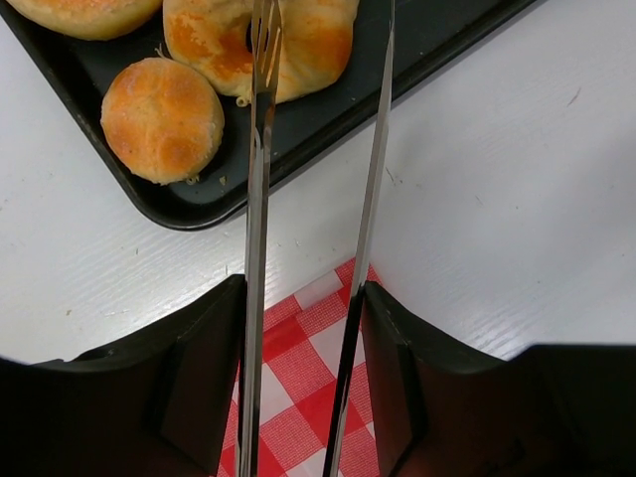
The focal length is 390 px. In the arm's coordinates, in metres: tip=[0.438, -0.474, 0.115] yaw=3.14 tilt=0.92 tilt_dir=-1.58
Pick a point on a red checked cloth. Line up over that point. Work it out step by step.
Red checked cloth: at (299, 358)
Spot straight below the gripper: (306, 274)
Offset right in the picture ≈ -0.004 m
Offset up in the picture ≈ -0.048 m
Picture right, in the arm's axes = (cos(yaw), sin(yaw)) = (cos(3.14), sin(3.14)) = (-1.000, 0.002)
Picture up, in the arm's axes = (-sin(yaw), cos(yaw)) = (-0.002, -1.000)
Move = offset right × picture right + offset up × picture up = -0.004 × (-1.000, 0.002) + (-0.048) × (-0.002, -1.000) = (0.004, 0.048) m
Goal = tip + move = (0.438, -0.474) + (0.004, 0.048) = (0.442, -0.426) m
Length of the move = √(0.004² + 0.048²) = 0.048 m
Already lined up (within 0.02 m)? 0.048 ≥ 0.02, so no
